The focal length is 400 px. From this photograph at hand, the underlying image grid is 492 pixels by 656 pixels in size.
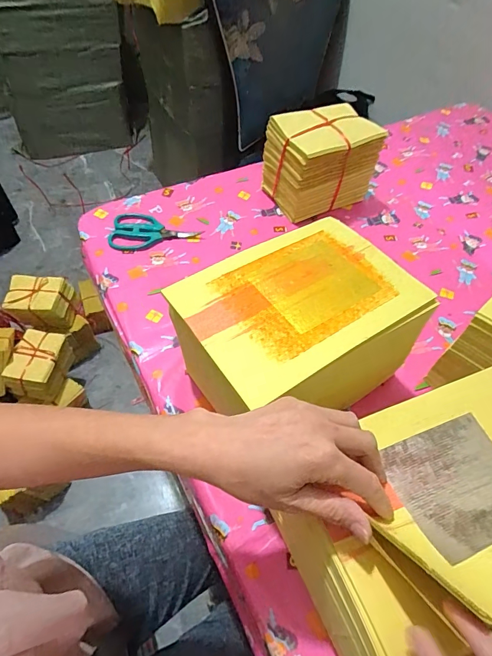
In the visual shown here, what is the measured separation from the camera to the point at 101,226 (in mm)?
662

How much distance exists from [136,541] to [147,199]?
55.4cm

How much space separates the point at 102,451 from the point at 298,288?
0.230 meters

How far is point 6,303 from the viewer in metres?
1.141

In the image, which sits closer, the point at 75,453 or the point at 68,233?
the point at 75,453

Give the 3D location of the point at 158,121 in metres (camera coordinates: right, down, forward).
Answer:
(-0.349, -0.826, 1.590)

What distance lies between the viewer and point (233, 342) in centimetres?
35.6

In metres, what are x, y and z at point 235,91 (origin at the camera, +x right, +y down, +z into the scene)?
(-0.035, -0.752, 1.262)

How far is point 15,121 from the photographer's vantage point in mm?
1955

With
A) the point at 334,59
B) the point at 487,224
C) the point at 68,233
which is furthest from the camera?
the point at 68,233

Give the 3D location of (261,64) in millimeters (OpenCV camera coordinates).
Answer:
(47, -792, 1190)

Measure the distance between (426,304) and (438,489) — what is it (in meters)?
0.173

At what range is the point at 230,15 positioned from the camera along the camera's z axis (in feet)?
3.430

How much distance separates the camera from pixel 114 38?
5.331 feet

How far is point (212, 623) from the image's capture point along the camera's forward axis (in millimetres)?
570

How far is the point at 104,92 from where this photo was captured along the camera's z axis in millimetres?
1854

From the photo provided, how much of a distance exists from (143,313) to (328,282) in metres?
0.290

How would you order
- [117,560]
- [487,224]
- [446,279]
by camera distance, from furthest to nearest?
[487,224], [446,279], [117,560]

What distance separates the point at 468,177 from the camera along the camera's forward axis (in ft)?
2.616

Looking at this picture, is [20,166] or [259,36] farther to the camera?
[20,166]

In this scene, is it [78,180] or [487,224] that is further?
[78,180]

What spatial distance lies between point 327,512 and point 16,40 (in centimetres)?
215.2

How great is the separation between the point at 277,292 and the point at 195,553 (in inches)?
17.10
